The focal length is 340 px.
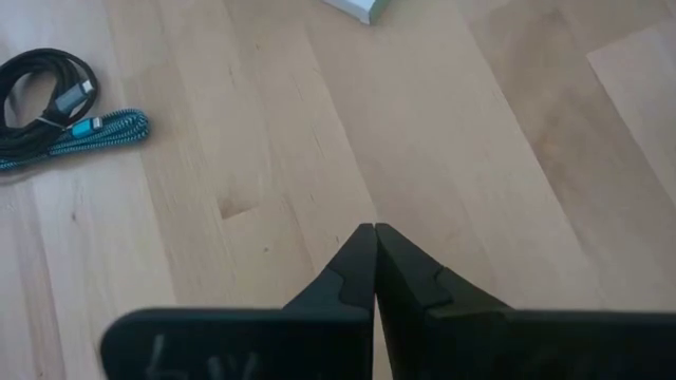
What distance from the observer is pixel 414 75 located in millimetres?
212

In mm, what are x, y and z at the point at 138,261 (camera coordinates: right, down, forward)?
(-133, 47, 228)

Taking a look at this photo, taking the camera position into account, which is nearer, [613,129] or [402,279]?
[402,279]

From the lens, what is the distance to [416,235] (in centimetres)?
19.5

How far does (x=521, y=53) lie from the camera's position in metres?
0.202

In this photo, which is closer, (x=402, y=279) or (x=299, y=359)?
(x=299, y=359)

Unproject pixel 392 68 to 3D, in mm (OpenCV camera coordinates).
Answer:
(34, -77, 216)

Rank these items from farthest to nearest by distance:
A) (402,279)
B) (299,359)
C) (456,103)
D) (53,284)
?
(53,284) > (456,103) > (402,279) > (299,359)

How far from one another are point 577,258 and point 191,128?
0.247 metres

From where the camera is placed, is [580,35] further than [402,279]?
Yes

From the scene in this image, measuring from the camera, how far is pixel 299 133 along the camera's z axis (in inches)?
8.67

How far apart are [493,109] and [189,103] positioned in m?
0.200

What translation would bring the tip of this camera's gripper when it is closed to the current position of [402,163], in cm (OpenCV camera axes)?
(2.8, -3.5, 9.5)

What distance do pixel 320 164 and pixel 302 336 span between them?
0.182 metres

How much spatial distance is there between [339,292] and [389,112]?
0.539 feet

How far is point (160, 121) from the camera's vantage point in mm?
243

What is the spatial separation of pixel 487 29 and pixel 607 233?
5.30 inches

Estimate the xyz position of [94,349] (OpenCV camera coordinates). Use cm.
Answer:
(-16.0, 10.5, 22.3)

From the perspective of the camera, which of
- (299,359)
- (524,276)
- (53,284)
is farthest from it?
(53,284)

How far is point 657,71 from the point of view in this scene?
0.608 feet

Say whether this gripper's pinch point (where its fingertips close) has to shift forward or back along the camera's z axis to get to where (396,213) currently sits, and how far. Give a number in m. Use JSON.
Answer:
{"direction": "forward", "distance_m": 0.090}

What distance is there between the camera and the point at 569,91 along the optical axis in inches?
7.59

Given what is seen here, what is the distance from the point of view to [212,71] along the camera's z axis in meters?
0.241

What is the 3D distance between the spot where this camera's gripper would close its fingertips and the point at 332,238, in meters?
0.097

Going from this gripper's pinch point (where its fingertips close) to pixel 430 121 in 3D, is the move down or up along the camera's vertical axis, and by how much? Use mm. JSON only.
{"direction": "up", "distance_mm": 60}

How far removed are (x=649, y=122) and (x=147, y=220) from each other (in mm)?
305

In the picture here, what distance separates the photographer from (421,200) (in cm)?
19.8
